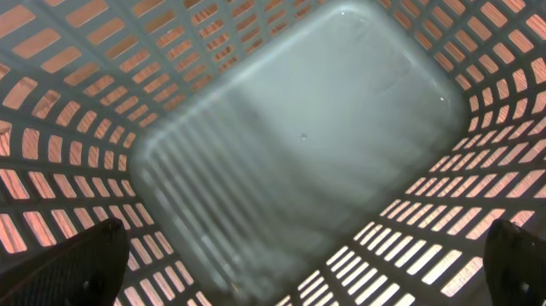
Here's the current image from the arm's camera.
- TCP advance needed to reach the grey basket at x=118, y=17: 17.9 centimeters.
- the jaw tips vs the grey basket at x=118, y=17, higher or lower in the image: Lower.
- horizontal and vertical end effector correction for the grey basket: 13.1 centimeters left; 3.1 centimeters up.
